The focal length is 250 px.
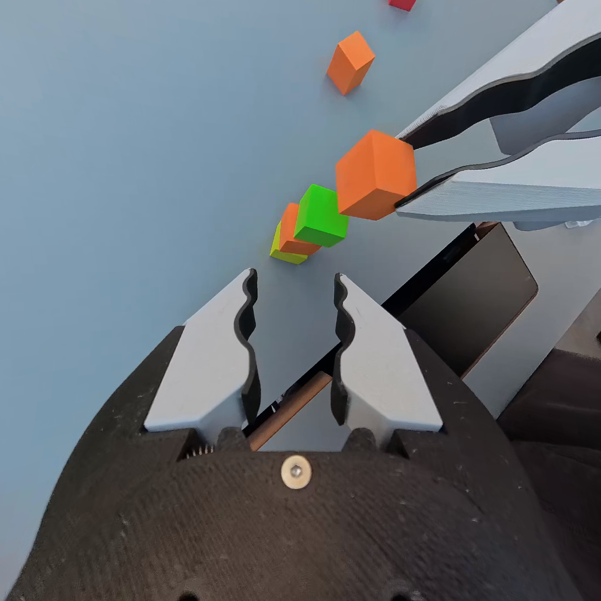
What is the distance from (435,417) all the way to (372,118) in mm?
272

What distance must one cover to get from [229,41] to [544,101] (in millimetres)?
230

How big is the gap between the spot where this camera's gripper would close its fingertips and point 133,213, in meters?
0.13

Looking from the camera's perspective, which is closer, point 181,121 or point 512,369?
point 181,121

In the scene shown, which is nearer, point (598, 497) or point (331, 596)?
point (331, 596)

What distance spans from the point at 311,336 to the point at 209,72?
0.748 ft

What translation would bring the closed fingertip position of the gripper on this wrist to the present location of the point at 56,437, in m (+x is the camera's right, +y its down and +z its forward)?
(-0.158, 0.103, 0.011)

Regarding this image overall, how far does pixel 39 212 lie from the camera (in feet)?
0.55

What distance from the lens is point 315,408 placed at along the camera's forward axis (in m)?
0.21

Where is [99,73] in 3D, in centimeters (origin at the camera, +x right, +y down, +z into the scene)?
(-14.3, -16.2, 17.9)

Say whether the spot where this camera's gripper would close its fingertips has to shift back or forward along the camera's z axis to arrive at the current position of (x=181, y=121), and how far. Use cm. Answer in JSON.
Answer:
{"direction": "forward", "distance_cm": 4.1}

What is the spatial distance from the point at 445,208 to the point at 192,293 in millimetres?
169

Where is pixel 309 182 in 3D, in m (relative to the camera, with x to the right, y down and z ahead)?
(0.008, -0.104, 0.221)

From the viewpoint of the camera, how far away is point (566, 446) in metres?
0.21

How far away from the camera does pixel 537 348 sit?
0.943 feet

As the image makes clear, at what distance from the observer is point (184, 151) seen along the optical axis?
193 mm

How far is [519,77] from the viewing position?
0.09 metres

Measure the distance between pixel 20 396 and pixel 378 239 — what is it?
0.29m

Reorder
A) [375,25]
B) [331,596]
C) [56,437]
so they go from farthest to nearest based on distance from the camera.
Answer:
[375,25] → [56,437] → [331,596]

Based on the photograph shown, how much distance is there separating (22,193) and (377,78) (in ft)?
1.00

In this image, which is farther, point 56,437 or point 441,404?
point 56,437

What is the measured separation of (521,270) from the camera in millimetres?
286

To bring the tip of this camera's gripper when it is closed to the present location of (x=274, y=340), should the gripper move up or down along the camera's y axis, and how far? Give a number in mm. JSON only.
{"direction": "down", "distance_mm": 47}

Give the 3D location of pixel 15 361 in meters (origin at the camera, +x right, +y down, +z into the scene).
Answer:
(-0.180, 0.038, 0.160)

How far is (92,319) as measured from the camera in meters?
0.17

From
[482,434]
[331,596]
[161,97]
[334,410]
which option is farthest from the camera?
[161,97]

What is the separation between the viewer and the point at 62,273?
168 millimetres
